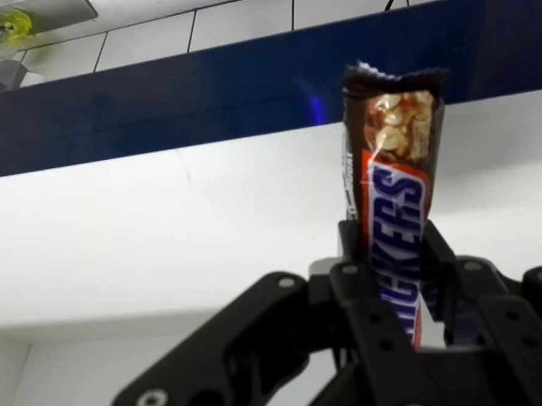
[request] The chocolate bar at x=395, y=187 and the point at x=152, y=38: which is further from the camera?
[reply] the point at x=152, y=38
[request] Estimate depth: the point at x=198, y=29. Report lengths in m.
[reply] 0.866 m
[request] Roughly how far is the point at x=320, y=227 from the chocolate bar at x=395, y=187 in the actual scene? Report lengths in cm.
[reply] 14.3 cm
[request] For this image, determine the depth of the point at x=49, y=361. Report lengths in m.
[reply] 0.549 m
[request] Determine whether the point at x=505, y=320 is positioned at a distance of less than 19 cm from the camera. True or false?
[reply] true
